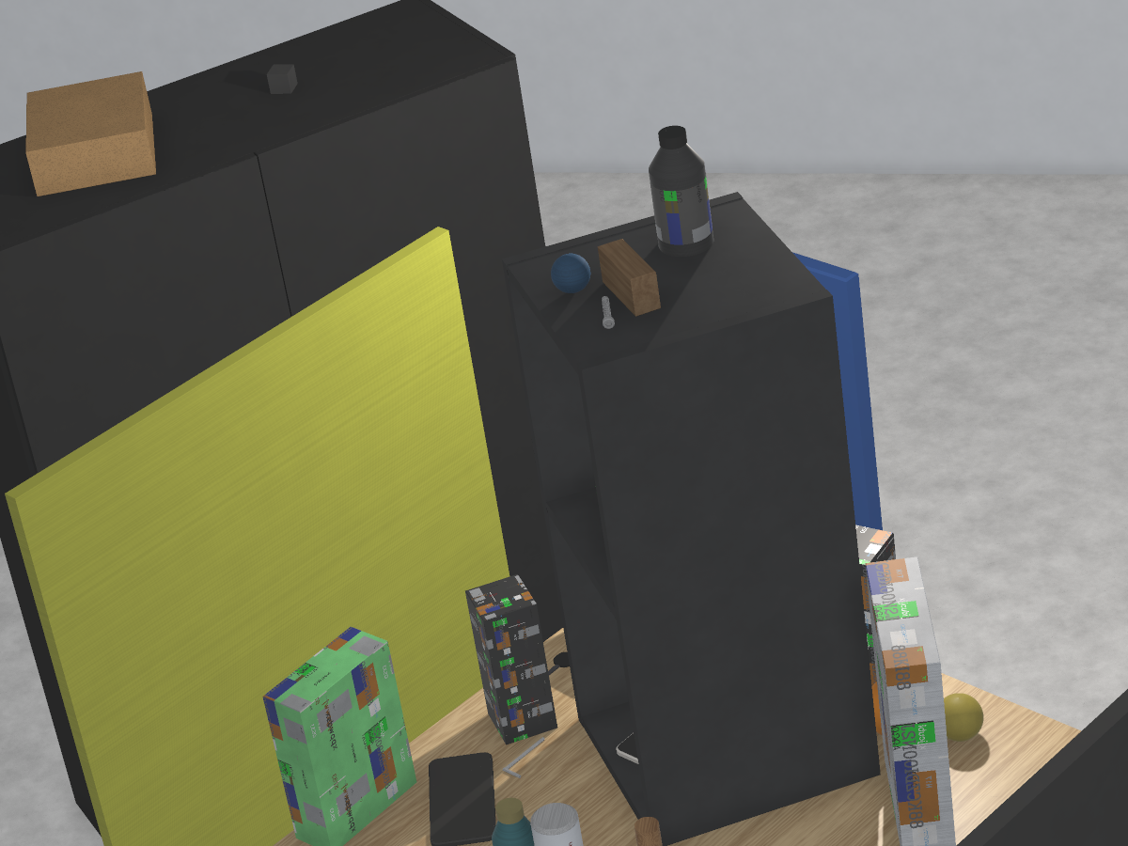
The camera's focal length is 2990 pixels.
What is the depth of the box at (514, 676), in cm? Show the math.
Real size ~ 20.1 cm
Edge pixels: (497, 580), (526, 737)
Size in the image = sqrt((526 - 497)**2 + (737 - 580)**2) = 160 px
Distance from the camera = focal length * real size / size in the image = 2990 * 20.1 / 160 = 375.6 cm
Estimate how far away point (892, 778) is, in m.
3.35
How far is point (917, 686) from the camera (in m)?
3.20
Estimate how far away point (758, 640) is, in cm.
332.6
